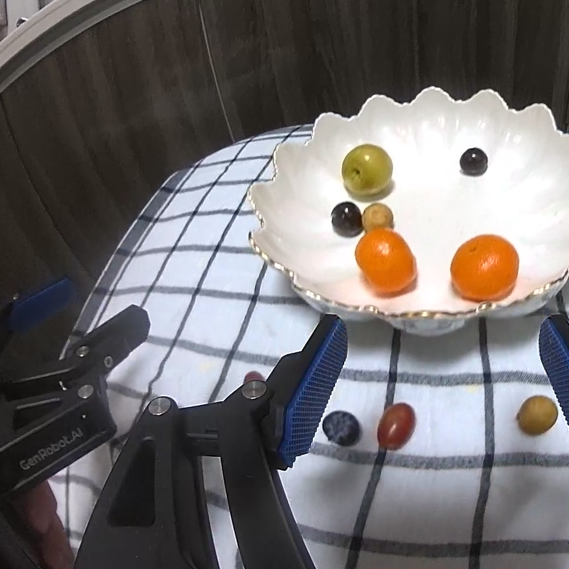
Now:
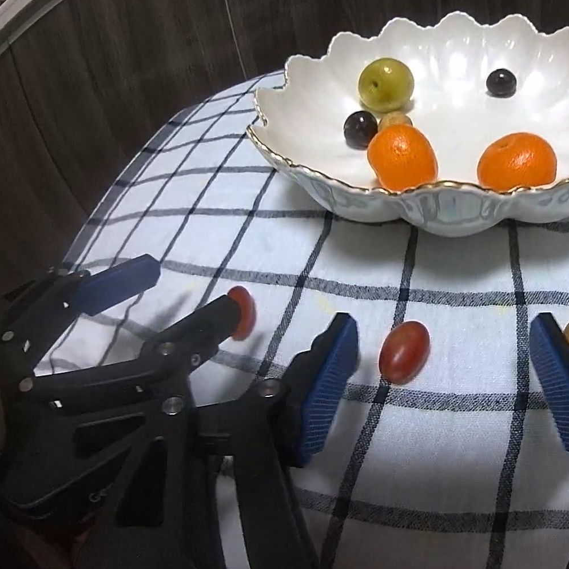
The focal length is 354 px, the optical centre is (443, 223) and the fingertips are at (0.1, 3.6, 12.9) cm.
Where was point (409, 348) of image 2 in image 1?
[399, 424]
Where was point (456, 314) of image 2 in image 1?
[435, 393]
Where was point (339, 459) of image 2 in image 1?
[351, 507]
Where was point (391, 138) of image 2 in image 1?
[375, 244]
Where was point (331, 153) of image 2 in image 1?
[320, 242]
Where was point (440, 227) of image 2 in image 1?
[418, 332]
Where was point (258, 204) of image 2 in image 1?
[259, 289]
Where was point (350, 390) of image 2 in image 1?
[355, 454]
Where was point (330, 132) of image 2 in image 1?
[318, 220]
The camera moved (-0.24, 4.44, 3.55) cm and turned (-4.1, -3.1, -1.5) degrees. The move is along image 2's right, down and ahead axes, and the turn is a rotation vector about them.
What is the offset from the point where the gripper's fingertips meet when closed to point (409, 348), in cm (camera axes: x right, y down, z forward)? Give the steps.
In image 1: (399, 424)
Lens distortion: too large to triangulate
Depth ~ 14.2 cm
Right of the camera ~ -1.4 cm
Down from the camera ~ 5.3 cm
From the fingertips = (right, down, depth) - fingertips = (-1.4, 5.3, 14.2) - (0.1, 3.6, 12.9) = (-1.5, 1.7, 1.3) cm
Between the fingers? no
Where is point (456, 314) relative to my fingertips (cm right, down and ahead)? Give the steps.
In image 1: (435, 393)
Lens distortion: too large to triangulate
Depth ~ 16.7 cm
Right of the camera = (x - centre x) * depth / focal length = (456 - 443) * 16.7 / 354 = 0.6 cm
Down from the camera = (y - centre y) * depth / focal length = (314 - 223) * 16.7 / 354 = 4.3 cm
From the fingertips = (right, down, depth) - fingertips = (0.6, 4.3, 16.7) - (0.1, 3.6, 12.9) = (0.5, 0.7, 3.8) cm
Between the fingers? no
